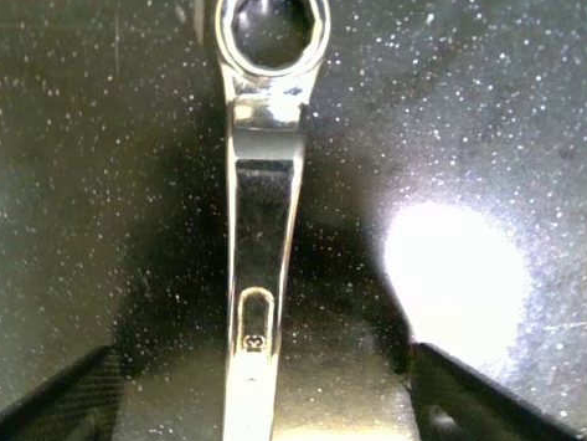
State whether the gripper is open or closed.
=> It is open.
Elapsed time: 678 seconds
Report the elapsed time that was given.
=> The elapsed time is 678 seconds.
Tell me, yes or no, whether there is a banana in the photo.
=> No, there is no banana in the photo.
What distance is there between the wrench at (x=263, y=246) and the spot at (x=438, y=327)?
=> 5.0cm
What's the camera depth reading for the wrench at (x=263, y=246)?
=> 8.5cm
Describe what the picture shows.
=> A shiny metal wrench with a ring-shaped end lies on a dark, speckled surface with a bright glare to its right, and blurry dark gripper fingers show at the bottom corners.
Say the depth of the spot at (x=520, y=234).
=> 9.9cm
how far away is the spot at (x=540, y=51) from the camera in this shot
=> 9.1cm
